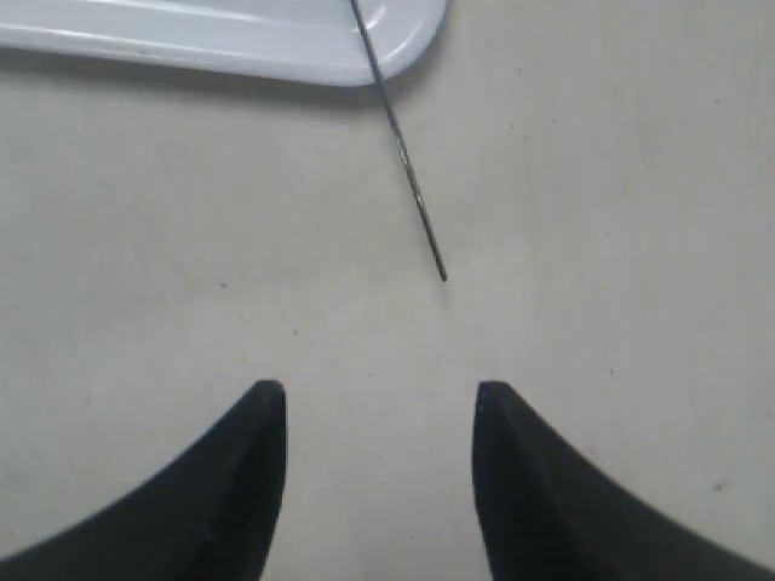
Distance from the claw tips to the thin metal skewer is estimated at 10.1cm.
